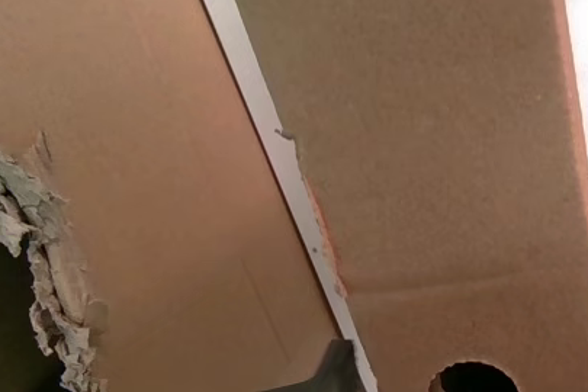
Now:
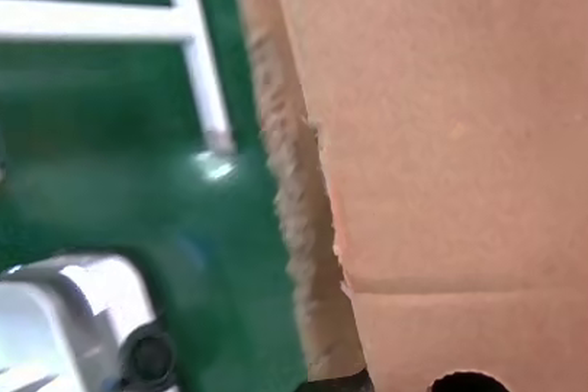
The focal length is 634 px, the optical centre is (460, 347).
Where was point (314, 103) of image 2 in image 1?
moved
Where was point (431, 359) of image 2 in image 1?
moved
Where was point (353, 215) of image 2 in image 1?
moved
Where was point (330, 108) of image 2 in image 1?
moved
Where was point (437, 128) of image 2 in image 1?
moved
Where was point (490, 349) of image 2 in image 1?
moved
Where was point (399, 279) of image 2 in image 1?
moved
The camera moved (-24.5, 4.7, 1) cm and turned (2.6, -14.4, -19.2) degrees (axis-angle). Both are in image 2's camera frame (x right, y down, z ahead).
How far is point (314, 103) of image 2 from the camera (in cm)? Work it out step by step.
In image 1: it moved, so can't triangulate
Depth ≈ 11.6 cm
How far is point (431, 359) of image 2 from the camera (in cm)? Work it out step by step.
In image 1: it moved, so can't triangulate
Depth ≈ 13.8 cm
